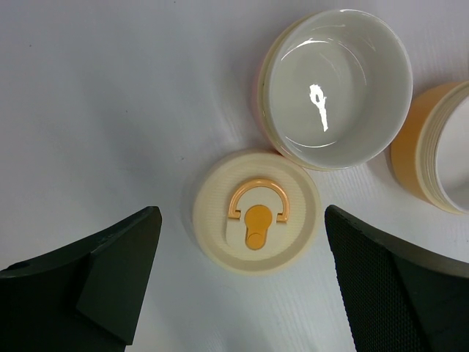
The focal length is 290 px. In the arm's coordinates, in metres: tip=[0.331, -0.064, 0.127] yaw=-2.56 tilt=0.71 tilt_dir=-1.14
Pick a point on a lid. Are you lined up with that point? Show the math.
Lid: at (258, 210)
Going straight down, the gripper lands at: (227, 180)
Error right in the image ≈ 0.027 m
Error up in the image ≈ -0.028 m
Image right, in the arm's axes = (cos(yaw), sin(yaw)) = (cos(-2.56), sin(-2.56)) = (-0.836, -0.549)
Image up, in the arm's axes = (-sin(yaw), cos(yaw)) = (0.549, -0.836)
Move = error right · image right + error up · image up = 0.027 · (-0.836, -0.549) + (-0.028) · (0.549, -0.836) = (-0.038, 0.009) m
Goal = tip + move = (0.331, -0.064) + (-0.038, 0.009) = (0.293, -0.055) m
Distance to move = √((-0.038)² + 0.009²) = 0.039 m
Lined up (within 0.02 m)? 0.039 ≥ 0.02, so no
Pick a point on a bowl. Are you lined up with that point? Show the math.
Bowl: at (429, 149)
Going straight down, the gripper lands at: (227, 180)
Error right in the image ≈ 0.158 m
Error up in the image ≈ 0.025 m
Image right, in the arm's axes = (cos(yaw), sin(yaw)) = (cos(-2.56), sin(-2.56)) = (-0.836, -0.549)
Image up, in the arm's axes = (-sin(yaw), cos(yaw)) = (0.549, -0.836)
Move = error right · image right + error up · image up = 0.158 · (-0.836, -0.549) + 0.025 · (0.549, -0.836) = (-0.118, -0.108) m
Goal = tip + move = (0.331, -0.064) + (-0.118, -0.108) = (0.213, -0.172) m
Distance to move = √((-0.118)² + (-0.108)²) = 0.160 m
Lined up (within 0.02 m)? 0.160 ≥ 0.02, so no
